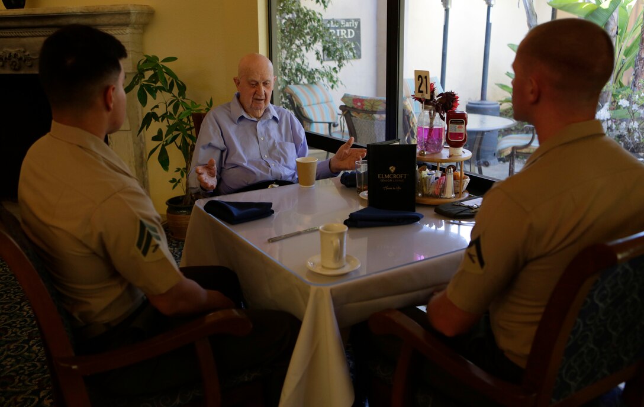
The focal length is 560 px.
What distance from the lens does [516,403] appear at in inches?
42.0

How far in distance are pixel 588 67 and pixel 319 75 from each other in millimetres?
2780

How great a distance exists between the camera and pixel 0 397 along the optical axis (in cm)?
206

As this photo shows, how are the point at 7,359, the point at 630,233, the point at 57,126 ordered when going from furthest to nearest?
the point at 7,359, the point at 57,126, the point at 630,233

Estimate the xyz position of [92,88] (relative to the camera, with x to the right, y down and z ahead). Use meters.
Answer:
(-0.53, -0.27, 1.29)

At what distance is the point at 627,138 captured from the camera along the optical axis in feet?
6.86

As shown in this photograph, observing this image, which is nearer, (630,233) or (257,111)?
(630,233)

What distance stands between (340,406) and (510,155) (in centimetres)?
175

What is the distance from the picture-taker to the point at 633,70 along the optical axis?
2039 millimetres

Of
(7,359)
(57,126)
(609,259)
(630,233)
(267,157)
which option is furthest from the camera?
(267,157)

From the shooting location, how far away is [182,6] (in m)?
3.88

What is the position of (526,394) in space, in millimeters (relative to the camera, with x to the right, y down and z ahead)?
(390, 365, 1064)

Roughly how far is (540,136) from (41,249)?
1137 mm

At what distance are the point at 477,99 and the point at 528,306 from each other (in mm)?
1816

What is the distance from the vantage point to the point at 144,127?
3852 mm

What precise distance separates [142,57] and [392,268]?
322 cm

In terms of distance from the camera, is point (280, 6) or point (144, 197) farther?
point (280, 6)

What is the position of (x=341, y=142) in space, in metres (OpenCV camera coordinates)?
(0.11, -0.37, 3.33)

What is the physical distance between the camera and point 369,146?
6.11 ft

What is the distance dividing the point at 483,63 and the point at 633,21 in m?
0.77

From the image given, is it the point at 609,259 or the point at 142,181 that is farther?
the point at 142,181

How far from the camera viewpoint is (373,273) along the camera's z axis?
1.36m

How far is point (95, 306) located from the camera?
131 centimetres
